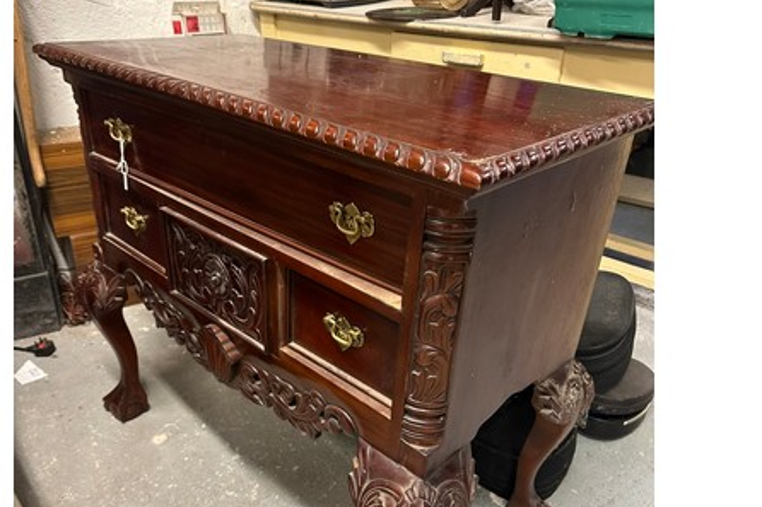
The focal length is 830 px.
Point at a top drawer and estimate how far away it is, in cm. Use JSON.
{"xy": [262, 181], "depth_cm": 131.4}
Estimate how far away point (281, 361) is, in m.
1.428
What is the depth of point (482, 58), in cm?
234.8
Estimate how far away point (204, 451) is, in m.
2.014
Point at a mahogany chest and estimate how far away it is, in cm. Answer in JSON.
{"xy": [354, 256], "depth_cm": 122.0}
